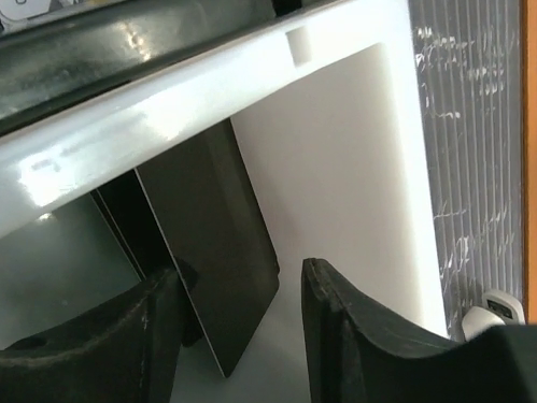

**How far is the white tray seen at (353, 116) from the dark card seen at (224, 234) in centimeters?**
6.9

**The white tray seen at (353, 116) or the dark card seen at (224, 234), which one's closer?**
white tray

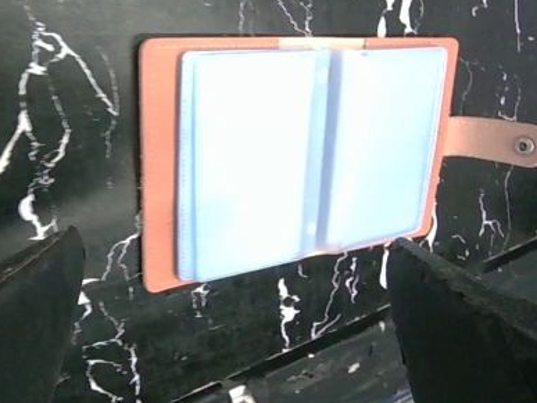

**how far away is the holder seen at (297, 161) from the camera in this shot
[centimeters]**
23.9

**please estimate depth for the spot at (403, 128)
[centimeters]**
26.2

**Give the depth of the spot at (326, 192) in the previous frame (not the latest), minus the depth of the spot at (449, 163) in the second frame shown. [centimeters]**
-16.5

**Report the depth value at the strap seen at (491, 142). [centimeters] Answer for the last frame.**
28.3

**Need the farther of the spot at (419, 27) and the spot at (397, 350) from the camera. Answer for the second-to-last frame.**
spot at (419, 27)

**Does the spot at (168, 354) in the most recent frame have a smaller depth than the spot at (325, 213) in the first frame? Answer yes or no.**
No.

